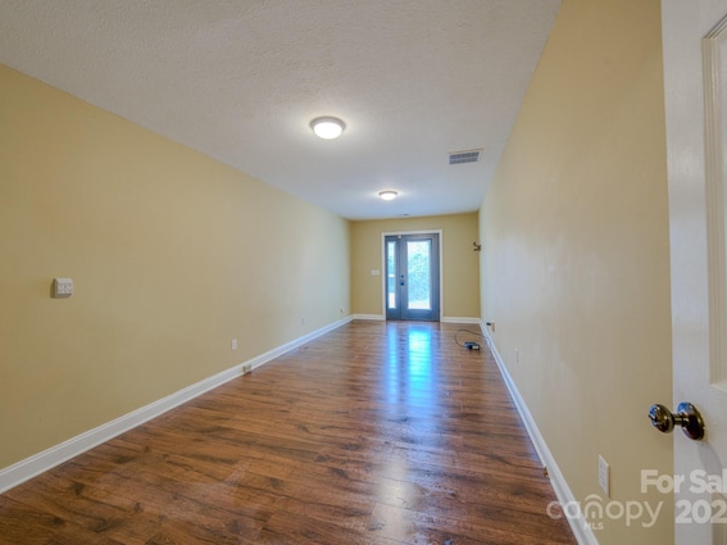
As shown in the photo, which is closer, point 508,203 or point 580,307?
point 580,307

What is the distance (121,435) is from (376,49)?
10.4 feet

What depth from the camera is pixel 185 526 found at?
1382 mm

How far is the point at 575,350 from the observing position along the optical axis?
1.32 metres

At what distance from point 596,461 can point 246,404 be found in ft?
8.34

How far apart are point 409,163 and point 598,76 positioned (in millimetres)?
2362

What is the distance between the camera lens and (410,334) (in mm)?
5450

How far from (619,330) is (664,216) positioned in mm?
414

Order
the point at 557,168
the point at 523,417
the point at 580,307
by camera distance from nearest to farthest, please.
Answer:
the point at 580,307 → the point at 557,168 → the point at 523,417

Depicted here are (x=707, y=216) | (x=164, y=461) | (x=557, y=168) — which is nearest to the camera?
(x=707, y=216)

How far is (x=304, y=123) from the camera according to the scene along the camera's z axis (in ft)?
7.93

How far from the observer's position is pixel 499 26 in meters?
1.48

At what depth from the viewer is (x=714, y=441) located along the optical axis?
19.7 inches

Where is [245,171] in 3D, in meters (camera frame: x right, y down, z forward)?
(-1.43, -1.23, 3.50)

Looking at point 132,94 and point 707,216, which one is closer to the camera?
point 707,216

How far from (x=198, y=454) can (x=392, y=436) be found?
1336 millimetres

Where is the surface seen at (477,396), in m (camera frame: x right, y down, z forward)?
(1.08, 1.18, 2.72)

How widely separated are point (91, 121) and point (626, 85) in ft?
10.1

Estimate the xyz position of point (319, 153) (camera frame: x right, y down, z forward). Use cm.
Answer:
(-46, -125, 303)

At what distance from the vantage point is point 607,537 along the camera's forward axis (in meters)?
1.06

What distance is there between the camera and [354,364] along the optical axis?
3743 mm

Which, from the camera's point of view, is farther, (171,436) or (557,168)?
(171,436)

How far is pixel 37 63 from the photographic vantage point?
169cm
